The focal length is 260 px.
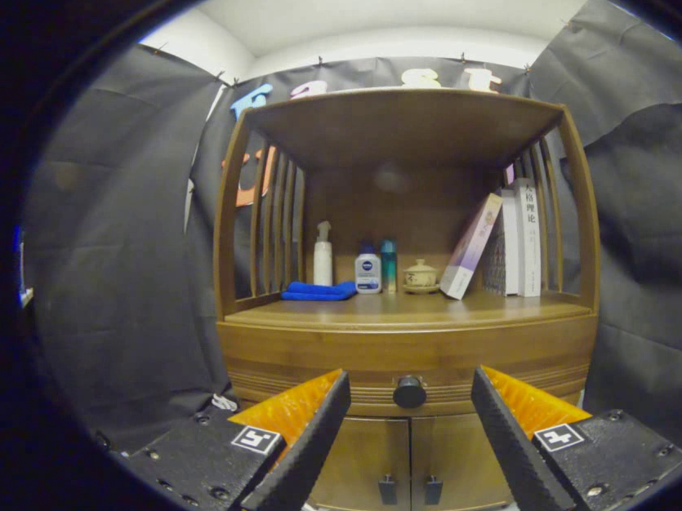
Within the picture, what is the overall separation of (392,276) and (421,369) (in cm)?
37.2

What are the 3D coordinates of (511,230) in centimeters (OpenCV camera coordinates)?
(32.9, -6.2, 43.5)

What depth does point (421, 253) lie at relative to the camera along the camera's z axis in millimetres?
640

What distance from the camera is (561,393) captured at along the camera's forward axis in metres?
0.218

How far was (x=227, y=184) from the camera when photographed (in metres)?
0.368

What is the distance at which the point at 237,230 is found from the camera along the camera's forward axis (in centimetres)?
109.9

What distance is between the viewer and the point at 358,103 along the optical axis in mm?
365

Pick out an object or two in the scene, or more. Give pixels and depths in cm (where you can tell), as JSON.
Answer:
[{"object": "lidded ceramic cup", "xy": [421, 275], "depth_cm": 56.0}, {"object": "white spray bottle", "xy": [323, 254], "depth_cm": 64.4}, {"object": "small bottle", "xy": [367, 270], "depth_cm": 62.3}, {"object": "folded blue cloth", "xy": [318, 291], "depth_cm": 53.9}, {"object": "countertop", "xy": [404, 307]}]

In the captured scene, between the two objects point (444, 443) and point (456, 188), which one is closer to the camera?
point (444, 443)

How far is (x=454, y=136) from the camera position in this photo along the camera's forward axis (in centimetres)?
45.6

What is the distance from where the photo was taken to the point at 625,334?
1.424ft

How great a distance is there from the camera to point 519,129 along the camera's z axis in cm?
36.2

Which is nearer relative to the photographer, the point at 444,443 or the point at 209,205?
the point at 444,443

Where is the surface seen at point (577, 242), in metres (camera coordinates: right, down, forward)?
(0.925, -0.077, 0.735)

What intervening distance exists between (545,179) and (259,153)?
1126mm

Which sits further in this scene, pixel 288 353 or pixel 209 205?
pixel 209 205

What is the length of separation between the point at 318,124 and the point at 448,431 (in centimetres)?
62.0

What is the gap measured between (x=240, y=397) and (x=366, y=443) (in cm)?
20.7
